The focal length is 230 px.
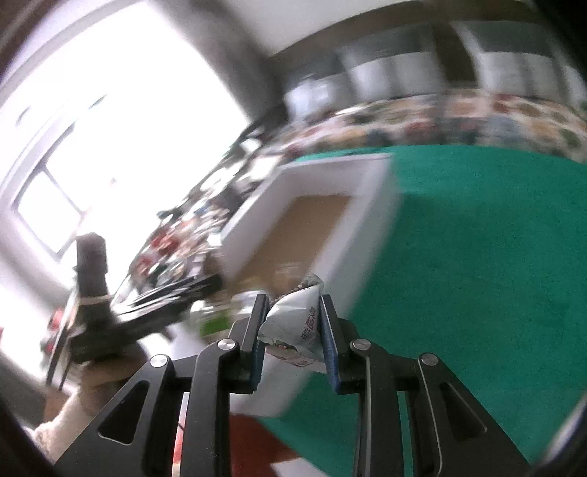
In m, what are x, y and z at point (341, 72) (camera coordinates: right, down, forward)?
(0.318, -1.040, 1.066)

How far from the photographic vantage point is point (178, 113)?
1.544 m

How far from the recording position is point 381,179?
1.214 ft

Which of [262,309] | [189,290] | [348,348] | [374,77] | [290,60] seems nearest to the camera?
[348,348]

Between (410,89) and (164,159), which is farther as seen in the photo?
(164,159)

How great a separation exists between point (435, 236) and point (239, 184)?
86.2cm

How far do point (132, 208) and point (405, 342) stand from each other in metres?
2.153

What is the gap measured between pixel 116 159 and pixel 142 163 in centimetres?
27.2

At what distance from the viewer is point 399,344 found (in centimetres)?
25.7

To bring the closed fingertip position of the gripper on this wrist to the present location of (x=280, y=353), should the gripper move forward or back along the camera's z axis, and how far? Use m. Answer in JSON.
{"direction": "back", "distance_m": 0.035}

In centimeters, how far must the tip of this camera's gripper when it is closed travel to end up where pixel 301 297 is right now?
2.2

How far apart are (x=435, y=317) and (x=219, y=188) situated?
0.938 m

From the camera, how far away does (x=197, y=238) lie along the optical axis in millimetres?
836

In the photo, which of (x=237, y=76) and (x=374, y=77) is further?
(x=237, y=76)

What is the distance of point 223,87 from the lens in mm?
1514

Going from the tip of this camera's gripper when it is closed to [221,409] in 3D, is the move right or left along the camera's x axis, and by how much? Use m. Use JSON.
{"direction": "left", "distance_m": 0.020}

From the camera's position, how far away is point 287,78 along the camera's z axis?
4.421ft

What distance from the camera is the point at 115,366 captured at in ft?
0.470

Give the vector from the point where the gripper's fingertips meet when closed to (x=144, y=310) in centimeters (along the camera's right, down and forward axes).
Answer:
(-13.7, 2.7, 4.4)

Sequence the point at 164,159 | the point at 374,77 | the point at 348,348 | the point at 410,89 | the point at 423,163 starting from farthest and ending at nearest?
the point at 164,159
the point at 374,77
the point at 410,89
the point at 423,163
the point at 348,348

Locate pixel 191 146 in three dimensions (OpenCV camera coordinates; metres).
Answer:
(-0.880, -0.857, 1.758)

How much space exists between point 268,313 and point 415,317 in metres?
0.259

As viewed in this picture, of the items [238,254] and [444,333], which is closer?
[444,333]

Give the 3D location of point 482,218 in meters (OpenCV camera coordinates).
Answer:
(0.337, -0.042, 0.286)

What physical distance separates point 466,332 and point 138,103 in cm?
230.7

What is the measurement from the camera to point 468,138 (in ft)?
1.796

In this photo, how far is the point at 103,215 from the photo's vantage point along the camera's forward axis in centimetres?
150.0
